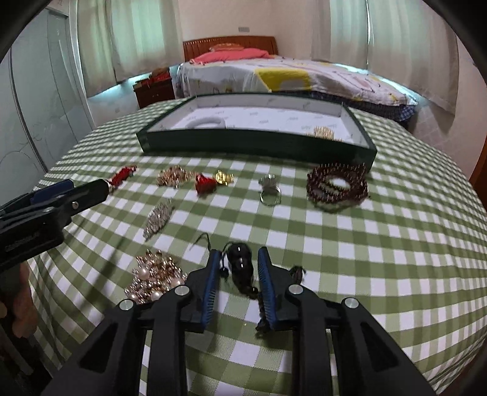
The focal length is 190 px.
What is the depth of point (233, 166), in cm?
20.6
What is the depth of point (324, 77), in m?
0.534
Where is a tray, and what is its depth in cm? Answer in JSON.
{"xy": [274, 125], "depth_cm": 27.6}
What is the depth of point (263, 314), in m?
0.100
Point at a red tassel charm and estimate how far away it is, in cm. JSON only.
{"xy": [205, 185], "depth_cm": 17.1}
